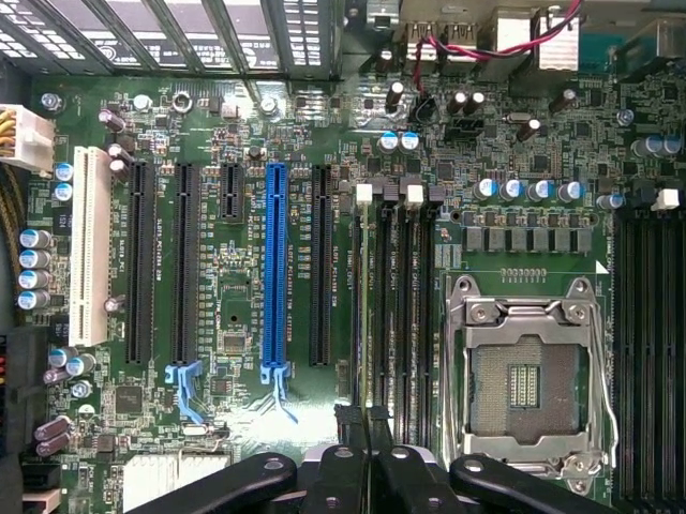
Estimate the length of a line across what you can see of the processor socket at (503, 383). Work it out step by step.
Physical size ≈ 7.5 cm
Opposite edges: (444, 382), (607, 385)
Apparent size = √((607 - 444)² + (385 - 382)²) = 163 px
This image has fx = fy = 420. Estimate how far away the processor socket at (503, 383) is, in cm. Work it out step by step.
Depth = focal length × physical size / apparent size = 420 × 7.5 / 163 = 19.3 cm
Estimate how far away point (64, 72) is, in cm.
19.3
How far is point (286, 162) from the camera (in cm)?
19.7
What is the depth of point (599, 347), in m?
0.20
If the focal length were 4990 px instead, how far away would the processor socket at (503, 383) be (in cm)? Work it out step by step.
Depth = focal length × physical size / apparent size = 4990 × 7.5 / 163 = 229.6 cm
